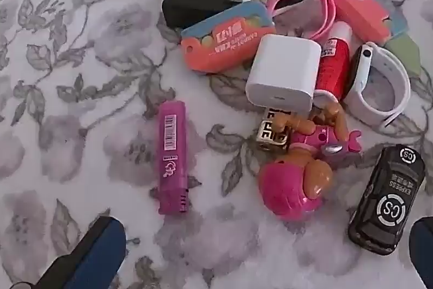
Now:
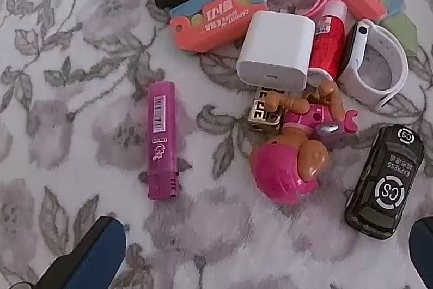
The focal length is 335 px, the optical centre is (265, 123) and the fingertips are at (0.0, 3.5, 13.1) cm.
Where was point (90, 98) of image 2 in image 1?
[102, 115]
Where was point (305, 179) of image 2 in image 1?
[310, 197]
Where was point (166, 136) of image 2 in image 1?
[177, 153]
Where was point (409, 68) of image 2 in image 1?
[412, 89]
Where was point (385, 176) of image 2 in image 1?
[387, 195]
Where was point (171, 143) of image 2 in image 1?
[182, 161]
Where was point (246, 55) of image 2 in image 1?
[255, 77]
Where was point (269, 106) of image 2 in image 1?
[276, 126]
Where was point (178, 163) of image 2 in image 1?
[188, 180]
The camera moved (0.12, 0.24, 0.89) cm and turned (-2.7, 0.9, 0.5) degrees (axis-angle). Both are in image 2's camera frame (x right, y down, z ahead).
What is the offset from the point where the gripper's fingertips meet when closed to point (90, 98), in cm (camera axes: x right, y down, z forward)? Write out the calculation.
In image 1: (102, 115)
Lens distortion: too large to triangulate
Depth ≈ 23.3 cm
Right of the camera ≈ -13.5 cm
Down from the camera ≈ -1.9 cm
From the fingertips = (right, down, depth) - fingertips = (-13.5, -1.9, 23.3) - (0.0, 3.5, 13.1) = (-13.5, -5.4, 10.2) cm
If I closed now, would that point be between the fingertips? no
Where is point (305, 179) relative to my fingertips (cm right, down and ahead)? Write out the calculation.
In image 1: (310, 197)
Lens distortion: small
Without the rotation = (310, 197) rotated by (2.7, -0.9, -0.5) degrees = (305, 180)
Disparity in y = 180 - 179 = 1 px, too small to triangulate
Depth ≈ 17.5 cm
Right of the camera = (x - centre x) * depth / focal length = (305 - 265) * 17.5 / 335 = 2.1 cm
Down from the camera = (y - centre y) * depth / focal length = (179 - 123) * 17.5 / 335 = 2.9 cm
From the fingertips = (right, down, depth) - fingertips = (2.1, 2.9, 17.5) - (0.0, 3.5, 13.1) = (2.1, -0.6, 4.4) cm
If I closed now, would that point be between the fingertips? no
